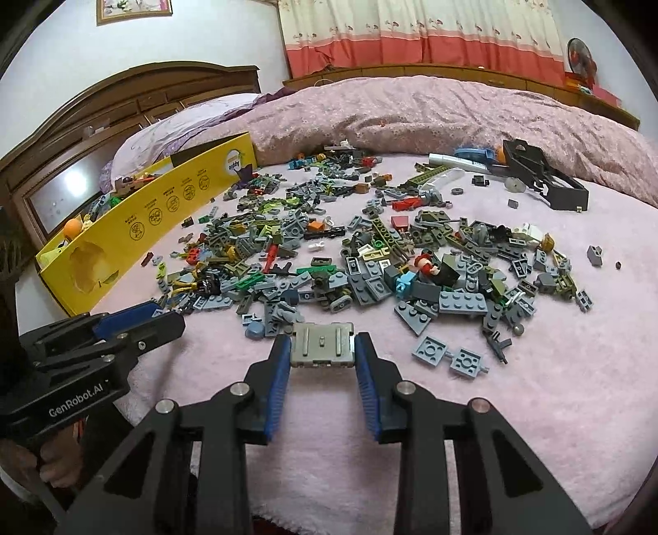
(1) From the camera's point of view, is the spot at (382,168) or the spot at (444,294) farther away?
Solution: The spot at (382,168).
(2) What's the z-distance of the spot at (270,203) from the camera? (Unit: inches)
Solution: Approx. 12.2 inches.
(3) Depth estimate for the spot at (469,105), please. (Unit: inches)
Solution: Approx. 15.2 inches.
(4) What distance is there between the spot at (469,105) and the spot at (444,294)? (Unit: inches)
Solution: Approx. 20.1 inches.
